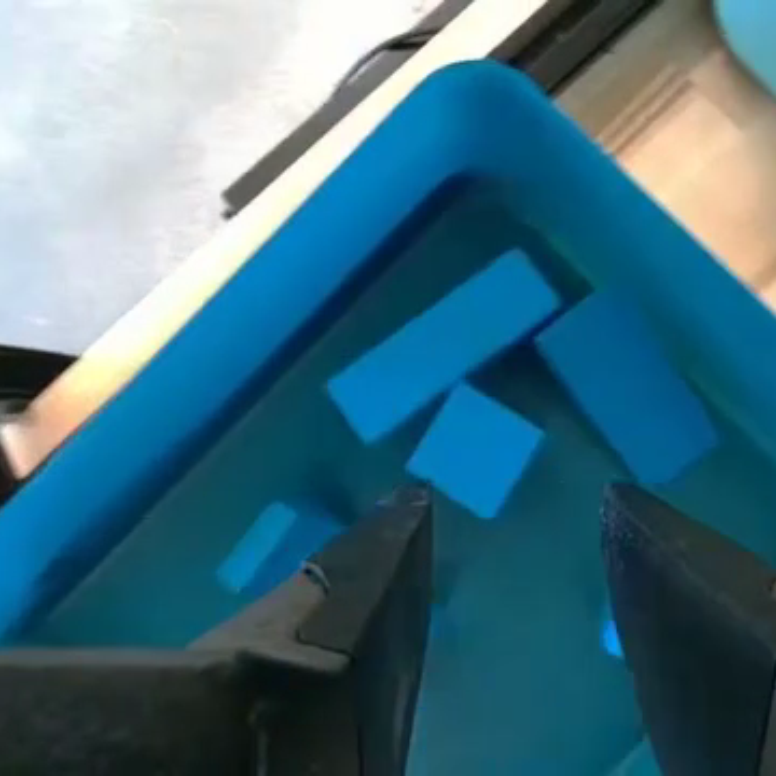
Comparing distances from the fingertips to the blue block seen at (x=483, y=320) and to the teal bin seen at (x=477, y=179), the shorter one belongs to the blue block.
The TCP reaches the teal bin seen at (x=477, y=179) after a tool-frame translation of 0.7 cm left, 4.3 cm up and 14.2 cm forward.
